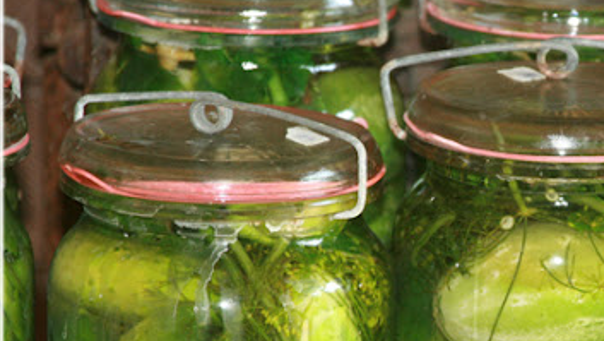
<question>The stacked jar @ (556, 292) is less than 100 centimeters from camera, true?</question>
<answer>yep</answer>
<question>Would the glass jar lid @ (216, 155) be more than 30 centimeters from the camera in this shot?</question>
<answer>yep</answer>
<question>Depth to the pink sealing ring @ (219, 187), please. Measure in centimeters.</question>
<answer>Roughly 77.3 centimeters.</answer>
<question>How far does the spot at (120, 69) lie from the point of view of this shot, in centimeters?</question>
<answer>Maybe 91.9 centimeters.</answer>
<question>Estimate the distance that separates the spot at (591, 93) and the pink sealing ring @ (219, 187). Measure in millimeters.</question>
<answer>133 millimeters or so.</answer>
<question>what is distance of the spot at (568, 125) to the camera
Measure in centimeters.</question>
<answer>Around 79.3 centimeters.</answer>
